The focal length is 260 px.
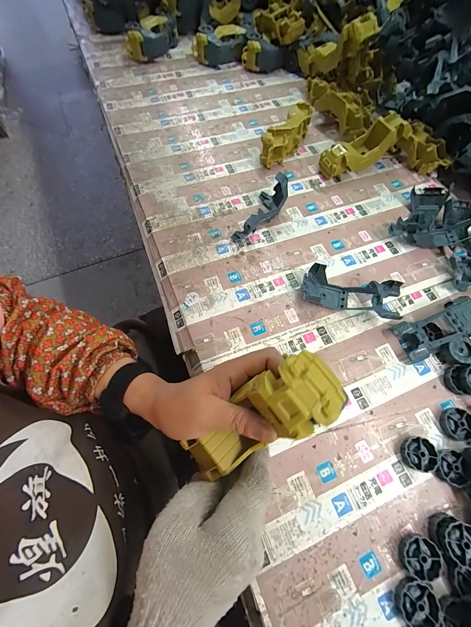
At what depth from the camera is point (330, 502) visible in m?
0.302

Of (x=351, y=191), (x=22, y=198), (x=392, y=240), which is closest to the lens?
(x=392, y=240)

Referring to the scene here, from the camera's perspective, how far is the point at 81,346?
275mm

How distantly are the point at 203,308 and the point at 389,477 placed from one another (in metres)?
0.324

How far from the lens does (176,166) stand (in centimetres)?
55.2

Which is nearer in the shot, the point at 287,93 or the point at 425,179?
the point at 425,179

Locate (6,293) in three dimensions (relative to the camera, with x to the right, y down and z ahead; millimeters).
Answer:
(-260, -22, 299)

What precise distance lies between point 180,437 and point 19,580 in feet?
0.451

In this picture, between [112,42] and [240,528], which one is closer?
[240,528]

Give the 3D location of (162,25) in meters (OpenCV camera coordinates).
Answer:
(-0.202, -0.787, 0.745)

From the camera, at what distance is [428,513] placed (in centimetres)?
30.0

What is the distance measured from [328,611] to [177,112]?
906mm

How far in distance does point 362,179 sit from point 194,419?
56.2 centimetres

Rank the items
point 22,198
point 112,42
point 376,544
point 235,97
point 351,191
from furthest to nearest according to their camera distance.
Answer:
point 22,198
point 112,42
point 235,97
point 351,191
point 376,544

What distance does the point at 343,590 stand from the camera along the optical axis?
0.270m

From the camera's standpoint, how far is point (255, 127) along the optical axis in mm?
623

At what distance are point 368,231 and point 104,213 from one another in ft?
4.846

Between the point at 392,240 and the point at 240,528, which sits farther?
the point at 392,240

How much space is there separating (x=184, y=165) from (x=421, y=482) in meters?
0.656

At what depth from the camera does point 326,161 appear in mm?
516

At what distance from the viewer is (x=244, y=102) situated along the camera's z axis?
26.34 inches

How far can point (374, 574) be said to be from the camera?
276 millimetres

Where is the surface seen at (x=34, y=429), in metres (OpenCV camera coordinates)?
(-0.176, 0.102, 0.227)
